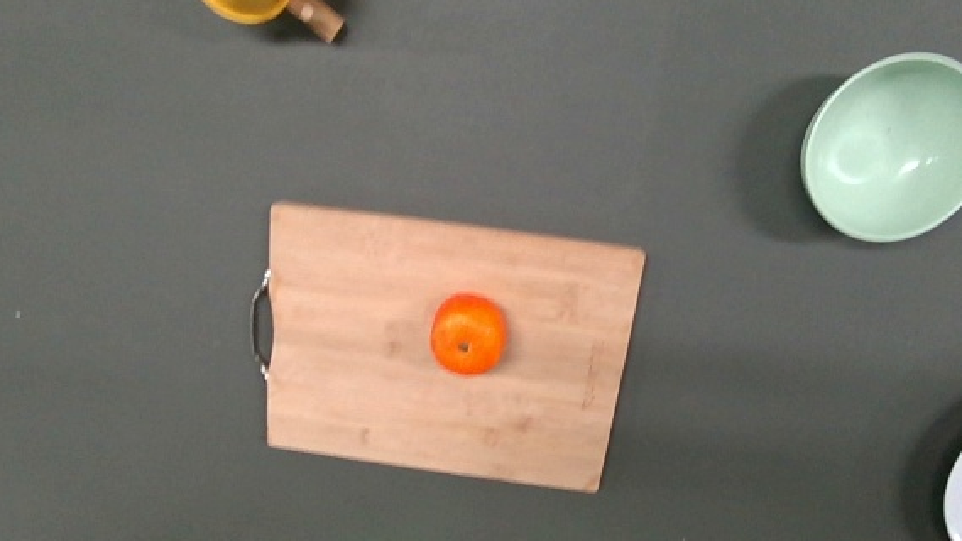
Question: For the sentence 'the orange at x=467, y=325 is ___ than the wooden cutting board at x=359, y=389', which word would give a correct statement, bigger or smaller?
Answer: Smaller.

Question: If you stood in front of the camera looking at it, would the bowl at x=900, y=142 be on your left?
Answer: Yes.

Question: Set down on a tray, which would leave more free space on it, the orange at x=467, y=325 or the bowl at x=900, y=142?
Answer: The orange.

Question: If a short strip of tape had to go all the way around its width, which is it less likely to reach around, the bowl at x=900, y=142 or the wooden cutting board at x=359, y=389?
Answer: The wooden cutting board.

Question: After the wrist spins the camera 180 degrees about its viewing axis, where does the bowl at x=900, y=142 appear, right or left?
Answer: Left.

